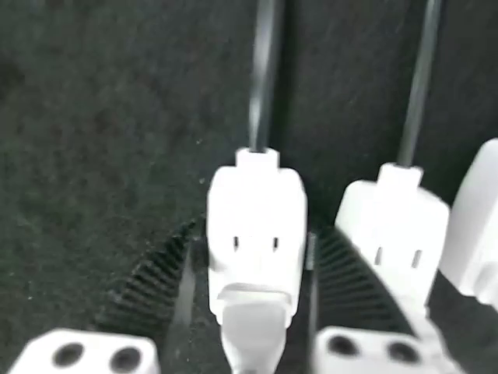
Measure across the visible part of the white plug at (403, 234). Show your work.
True size ~ 2.7 cm
Edge pixels: (369, 264), (443, 202)
Size in the image = sqrt((443 - 369)**2 + (264 - 202)**2) = 97 px
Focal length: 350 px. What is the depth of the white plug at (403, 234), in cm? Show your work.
Depth = focal length * true size / size in the image = 350 * 2.7 / 97 = 9.7 cm
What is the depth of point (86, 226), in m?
0.122
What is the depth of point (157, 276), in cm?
9.6
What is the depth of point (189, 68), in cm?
10.2
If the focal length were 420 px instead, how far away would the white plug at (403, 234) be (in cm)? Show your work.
Depth = focal length * true size / size in the image = 420 * 2.7 / 97 = 11.7 cm
